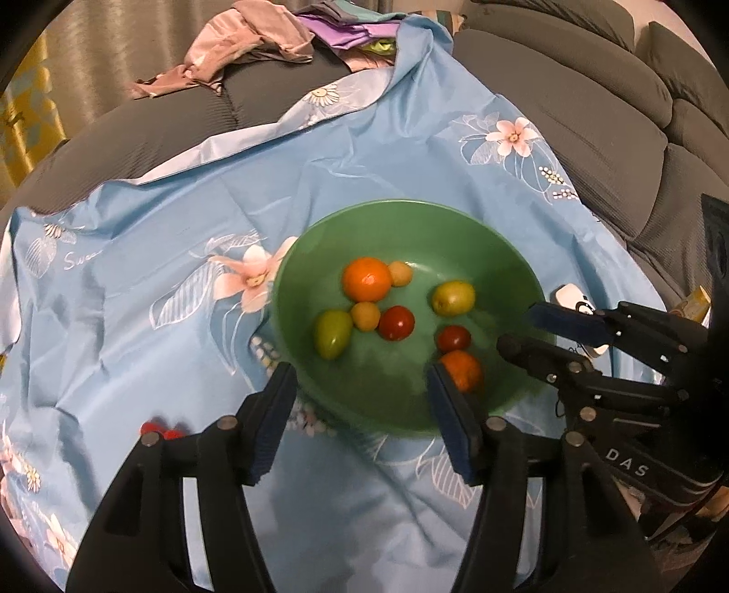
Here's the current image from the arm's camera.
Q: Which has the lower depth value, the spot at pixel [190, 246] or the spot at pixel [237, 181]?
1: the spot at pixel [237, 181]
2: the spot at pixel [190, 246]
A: 2: the spot at pixel [190, 246]
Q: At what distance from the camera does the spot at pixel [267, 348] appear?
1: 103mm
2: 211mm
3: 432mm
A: 2: 211mm
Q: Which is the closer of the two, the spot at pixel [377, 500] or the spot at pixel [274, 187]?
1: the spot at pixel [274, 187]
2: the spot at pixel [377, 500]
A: 2: the spot at pixel [377, 500]
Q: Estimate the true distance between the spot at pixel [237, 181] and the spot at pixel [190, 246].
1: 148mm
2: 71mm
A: 1: 148mm
